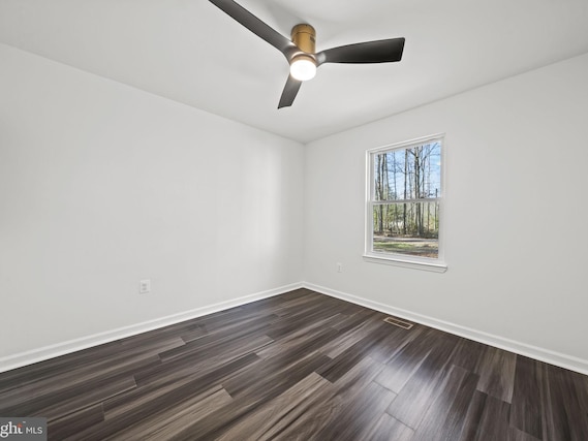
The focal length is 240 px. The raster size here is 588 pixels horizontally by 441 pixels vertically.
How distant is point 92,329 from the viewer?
2.26 m

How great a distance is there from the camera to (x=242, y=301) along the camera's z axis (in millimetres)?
3262

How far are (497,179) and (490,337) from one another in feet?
4.85

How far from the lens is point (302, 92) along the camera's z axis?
2424 millimetres

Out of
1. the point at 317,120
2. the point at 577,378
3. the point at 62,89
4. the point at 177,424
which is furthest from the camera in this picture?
the point at 317,120

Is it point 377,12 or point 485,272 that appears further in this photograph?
point 485,272

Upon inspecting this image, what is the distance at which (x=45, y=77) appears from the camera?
205 centimetres

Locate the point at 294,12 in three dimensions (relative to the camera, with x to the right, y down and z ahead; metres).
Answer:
(0.01, -1.32, 1.50)

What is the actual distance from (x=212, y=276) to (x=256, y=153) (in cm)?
178

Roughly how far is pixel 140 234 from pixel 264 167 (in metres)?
1.79

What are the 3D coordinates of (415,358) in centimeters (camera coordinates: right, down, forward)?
(103, 116, 194)

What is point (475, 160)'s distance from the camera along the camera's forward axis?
224 cm

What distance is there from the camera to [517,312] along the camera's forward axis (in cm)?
200

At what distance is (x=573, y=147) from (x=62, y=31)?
3922mm

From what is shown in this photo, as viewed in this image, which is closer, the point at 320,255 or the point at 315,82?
the point at 315,82

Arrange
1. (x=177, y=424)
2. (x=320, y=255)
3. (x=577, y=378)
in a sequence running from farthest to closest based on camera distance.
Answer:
(x=320, y=255), (x=577, y=378), (x=177, y=424)

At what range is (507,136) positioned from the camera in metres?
2.05

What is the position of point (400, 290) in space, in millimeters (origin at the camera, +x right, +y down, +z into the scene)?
(1299, 853, 2807)

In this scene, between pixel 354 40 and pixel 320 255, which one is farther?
pixel 320 255

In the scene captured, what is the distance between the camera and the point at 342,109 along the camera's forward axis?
279 cm

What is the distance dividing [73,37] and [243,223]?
87.9 inches

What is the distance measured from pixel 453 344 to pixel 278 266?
2383mm

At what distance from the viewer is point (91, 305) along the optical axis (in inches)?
88.6
